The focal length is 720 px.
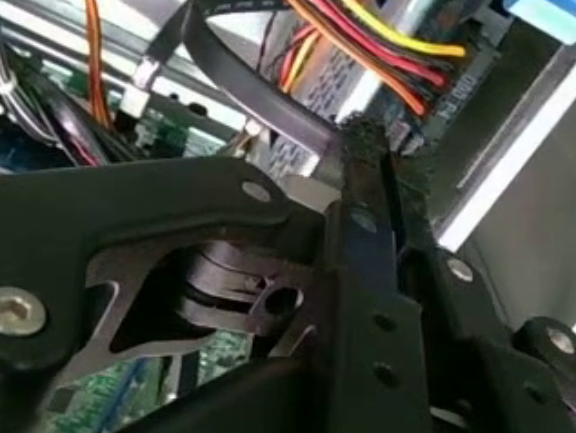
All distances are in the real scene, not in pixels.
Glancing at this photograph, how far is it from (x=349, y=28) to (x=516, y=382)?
8.8 cm

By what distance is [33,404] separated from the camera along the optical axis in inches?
2.79

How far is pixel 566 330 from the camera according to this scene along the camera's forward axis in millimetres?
120

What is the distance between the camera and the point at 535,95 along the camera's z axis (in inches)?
6.42

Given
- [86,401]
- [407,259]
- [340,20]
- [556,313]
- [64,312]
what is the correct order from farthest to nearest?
[86,401]
[556,313]
[340,20]
[407,259]
[64,312]

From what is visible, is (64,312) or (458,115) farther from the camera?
(458,115)

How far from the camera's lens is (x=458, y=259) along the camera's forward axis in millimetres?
126

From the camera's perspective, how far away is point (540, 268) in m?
0.241

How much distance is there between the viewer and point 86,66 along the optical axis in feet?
1.014

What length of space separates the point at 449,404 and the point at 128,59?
0.249m

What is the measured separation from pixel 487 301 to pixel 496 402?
3.3 cm

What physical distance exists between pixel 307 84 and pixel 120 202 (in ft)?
0.450

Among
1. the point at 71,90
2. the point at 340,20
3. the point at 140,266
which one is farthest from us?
the point at 71,90

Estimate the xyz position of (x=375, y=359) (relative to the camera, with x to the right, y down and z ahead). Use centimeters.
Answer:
(1.0, 1.7, 8.4)

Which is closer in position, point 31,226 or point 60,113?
point 31,226

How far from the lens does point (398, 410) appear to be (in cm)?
7.8

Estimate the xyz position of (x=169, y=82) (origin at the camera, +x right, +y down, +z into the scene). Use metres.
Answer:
(-0.051, -0.058, 0.316)

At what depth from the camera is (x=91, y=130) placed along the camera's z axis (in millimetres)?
255

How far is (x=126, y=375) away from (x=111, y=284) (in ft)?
1.027

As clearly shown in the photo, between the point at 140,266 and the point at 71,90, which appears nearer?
the point at 140,266

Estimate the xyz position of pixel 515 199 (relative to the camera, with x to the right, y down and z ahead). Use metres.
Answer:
(0.088, -0.007, 0.276)

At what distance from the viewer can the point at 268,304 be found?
114 millimetres

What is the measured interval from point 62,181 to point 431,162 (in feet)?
0.330
